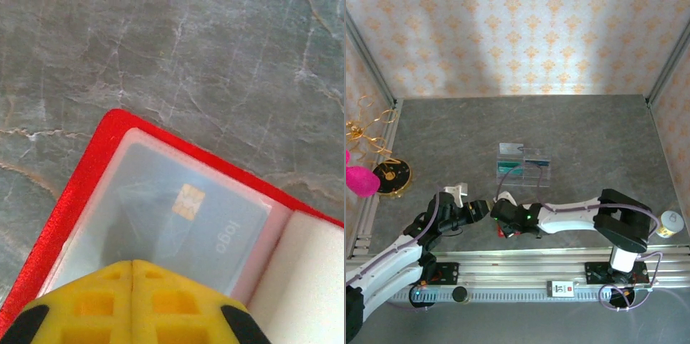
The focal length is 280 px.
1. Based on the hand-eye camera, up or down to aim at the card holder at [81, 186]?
Up
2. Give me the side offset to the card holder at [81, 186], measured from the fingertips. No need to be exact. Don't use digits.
Two centimetres to the left
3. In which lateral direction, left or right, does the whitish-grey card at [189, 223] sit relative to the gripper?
Right
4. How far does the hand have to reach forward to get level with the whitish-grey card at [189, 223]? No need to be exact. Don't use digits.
One centimetre
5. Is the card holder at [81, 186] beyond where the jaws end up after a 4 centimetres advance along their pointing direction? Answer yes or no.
No
